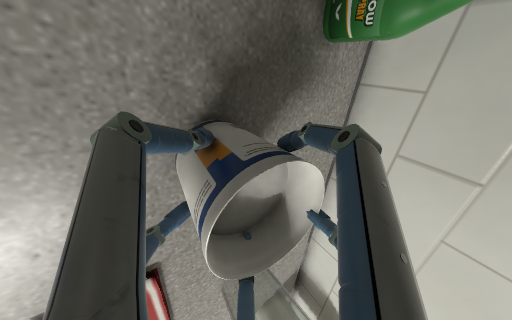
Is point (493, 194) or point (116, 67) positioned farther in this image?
point (493, 194)

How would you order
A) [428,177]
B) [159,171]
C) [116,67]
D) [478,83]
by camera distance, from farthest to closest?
[428,177] > [478,83] > [159,171] > [116,67]

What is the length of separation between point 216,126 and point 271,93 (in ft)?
0.321

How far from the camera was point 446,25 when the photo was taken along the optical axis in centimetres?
23.3

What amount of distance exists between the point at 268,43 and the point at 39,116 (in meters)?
0.211

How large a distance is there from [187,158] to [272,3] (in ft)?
0.594

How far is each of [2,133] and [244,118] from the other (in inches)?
7.63

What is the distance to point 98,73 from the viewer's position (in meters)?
0.139

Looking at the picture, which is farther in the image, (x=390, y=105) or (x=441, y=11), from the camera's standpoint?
(x=390, y=105)

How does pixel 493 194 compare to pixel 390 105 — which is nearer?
pixel 493 194

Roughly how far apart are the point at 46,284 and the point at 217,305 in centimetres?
30.6

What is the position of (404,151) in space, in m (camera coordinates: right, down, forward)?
(0.240, -0.014, 0.295)

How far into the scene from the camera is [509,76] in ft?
0.664

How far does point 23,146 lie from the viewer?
0.134 metres

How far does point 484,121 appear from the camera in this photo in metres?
0.223

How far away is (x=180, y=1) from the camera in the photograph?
0.148m

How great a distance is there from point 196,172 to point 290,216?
4.03 inches

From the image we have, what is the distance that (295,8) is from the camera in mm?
206

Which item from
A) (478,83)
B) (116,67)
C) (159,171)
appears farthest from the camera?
(478,83)

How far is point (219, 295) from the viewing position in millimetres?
377

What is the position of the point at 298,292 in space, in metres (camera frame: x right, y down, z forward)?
(0.144, 0.448, 0.618)

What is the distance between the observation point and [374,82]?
0.311 meters

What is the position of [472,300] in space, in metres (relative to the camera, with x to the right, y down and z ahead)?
(0.312, 0.202, 0.263)
